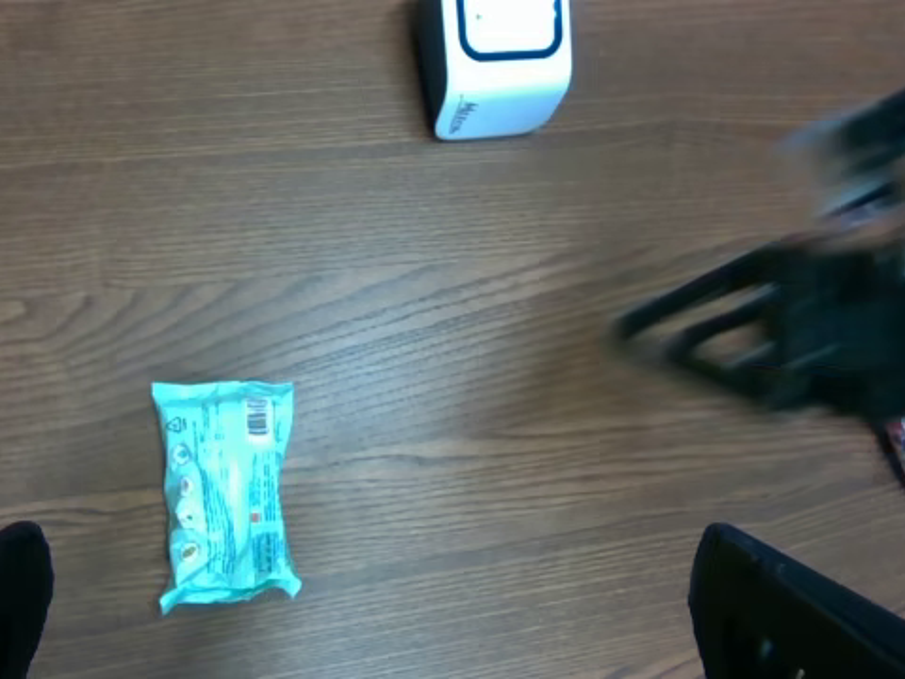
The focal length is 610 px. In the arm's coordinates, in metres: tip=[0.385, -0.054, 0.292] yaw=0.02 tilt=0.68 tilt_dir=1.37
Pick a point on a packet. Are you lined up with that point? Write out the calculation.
Packet: pixel (227, 417)
Where the gripper would land, going straight down: (273, 493)
Offset right in the image ≈ -0.029 m
Offset up in the image ≈ 0.045 m
Image right, in the arm's axes = (cos(yaw), sin(yaw)) = (cos(0.02), sin(0.02)) = (1.000, 0.020)
Image up, in the arm's axes = (-sin(yaw), cos(yaw)) = (-0.020, 1.000)
Move = offset right × image right + offset up × image up = -0.029 × (1.000, 0.020) + 0.045 × (-0.020, 1.000) = (-0.030, 0.044) m
Goal = tip + move = (0.385, -0.054) + (-0.030, 0.044) = (0.355, -0.010) m
Length of the move = √((-0.030)² + 0.044²) = 0.053 m
Lined up (within 0.02 m)? 0.053 ≥ 0.02, so no
